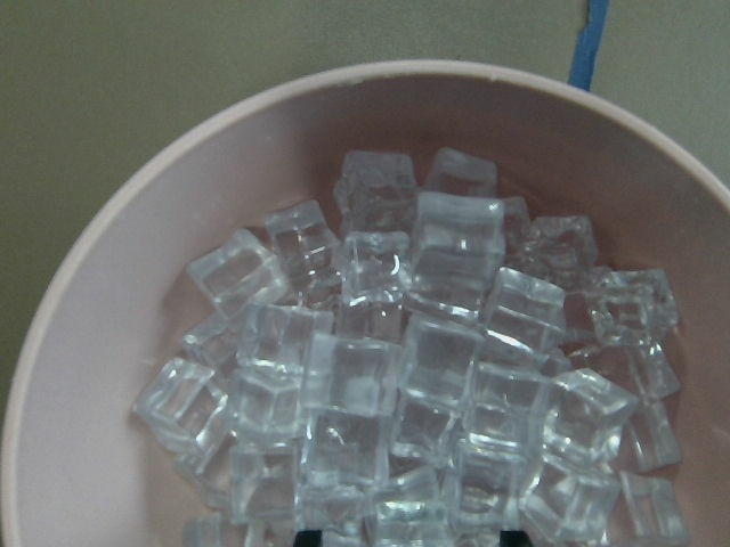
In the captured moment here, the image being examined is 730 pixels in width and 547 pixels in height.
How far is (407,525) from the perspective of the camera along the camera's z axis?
0.521 ft

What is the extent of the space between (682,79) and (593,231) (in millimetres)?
108

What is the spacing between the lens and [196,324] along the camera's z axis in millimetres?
176

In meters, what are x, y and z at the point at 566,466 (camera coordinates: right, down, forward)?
(0.062, 0.060, 0.162)

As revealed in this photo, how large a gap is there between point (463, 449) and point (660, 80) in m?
0.177

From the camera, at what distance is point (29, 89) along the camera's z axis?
218 mm

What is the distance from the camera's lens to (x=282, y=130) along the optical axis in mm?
136

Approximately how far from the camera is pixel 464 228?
0.147 metres

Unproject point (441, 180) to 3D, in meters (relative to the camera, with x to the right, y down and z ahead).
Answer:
(0.024, -0.029, 0.166)

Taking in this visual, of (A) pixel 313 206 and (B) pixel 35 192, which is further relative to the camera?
(B) pixel 35 192

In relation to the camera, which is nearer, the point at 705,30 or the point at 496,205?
the point at 496,205

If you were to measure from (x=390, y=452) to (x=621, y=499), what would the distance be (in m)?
0.073

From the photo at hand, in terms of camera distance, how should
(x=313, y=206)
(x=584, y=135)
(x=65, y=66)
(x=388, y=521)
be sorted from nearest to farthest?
(x=584, y=135) < (x=388, y=521) < (x=313, y=206) < (x=65, y=66)

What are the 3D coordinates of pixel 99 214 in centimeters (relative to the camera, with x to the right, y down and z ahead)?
(-6.2, -1.3, 12.2)

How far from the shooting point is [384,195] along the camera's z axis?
0.542 ft

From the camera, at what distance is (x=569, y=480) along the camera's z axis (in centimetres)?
16.1

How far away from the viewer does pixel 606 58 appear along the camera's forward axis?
223 millimetres

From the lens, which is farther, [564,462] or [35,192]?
[35,192]

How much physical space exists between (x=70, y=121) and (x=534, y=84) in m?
0.189

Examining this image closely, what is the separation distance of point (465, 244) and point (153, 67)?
0.157 metres

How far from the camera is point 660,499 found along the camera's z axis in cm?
16.7

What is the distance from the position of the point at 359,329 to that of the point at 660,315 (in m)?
0.093

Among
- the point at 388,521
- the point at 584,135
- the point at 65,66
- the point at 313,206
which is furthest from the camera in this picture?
the point at 65,66
